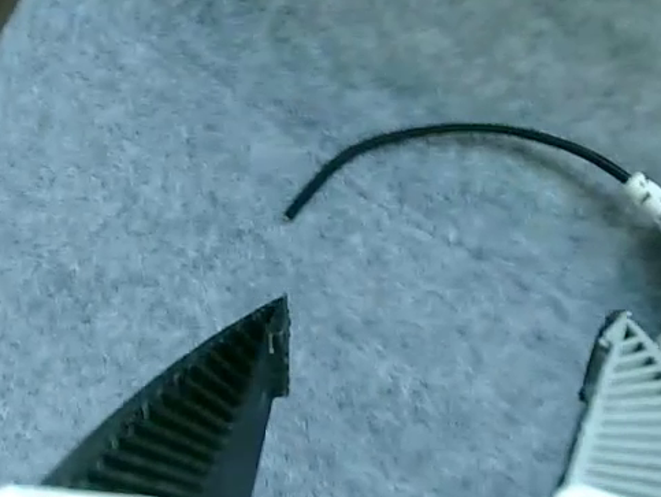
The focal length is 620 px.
### Report the depth value at pixel (534, 241).
A. 21.2 cm
B. 38.9 cm
A

### How far back from the lens is pixel (205, 206)?
A. 60.2 cm
B. 95.6 cm
C. 23.9 cm
D. 37.9 cm
C

### In this image, which is closer: pixel (482, 451) or pixel (44, 78)?
A. pixel (482, 451)
B. pixel (44, 78)
A

